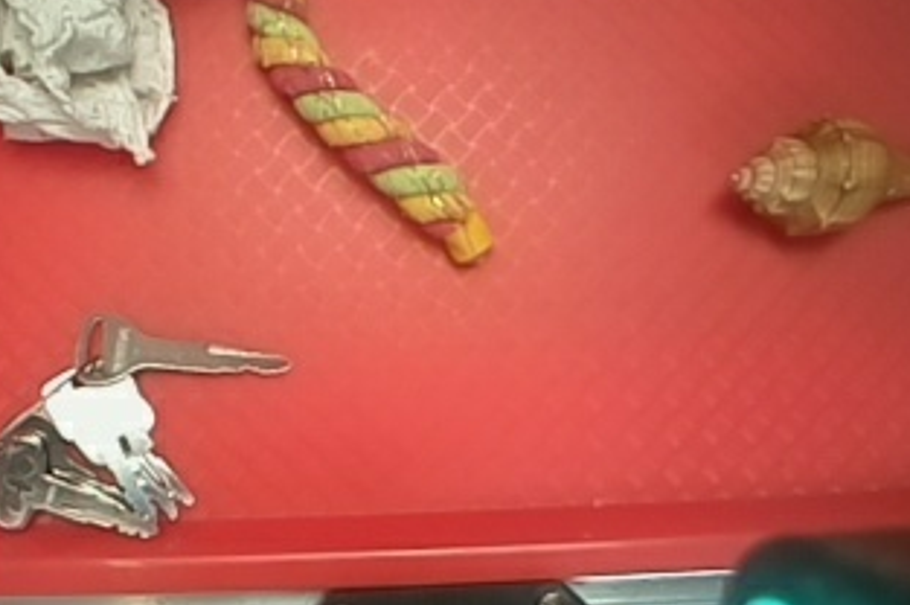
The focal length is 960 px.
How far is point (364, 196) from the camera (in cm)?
30.0
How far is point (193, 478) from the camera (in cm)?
29.5
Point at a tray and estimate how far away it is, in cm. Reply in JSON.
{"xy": [367, 548], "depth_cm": 28.2}
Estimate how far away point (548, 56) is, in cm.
30.3
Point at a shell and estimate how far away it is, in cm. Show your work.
Pixel: (835, 181)
Endpoints: (836, 121), (867, 215)
Apparent size = √((867 − 836)² + (215 − 121)²) = 99 px
Actual size ≈ 2.9 cm
Depth = focal length × actual size ÷ apparent size = 960 × 2.9 ÷ 99 = 28.1 cm
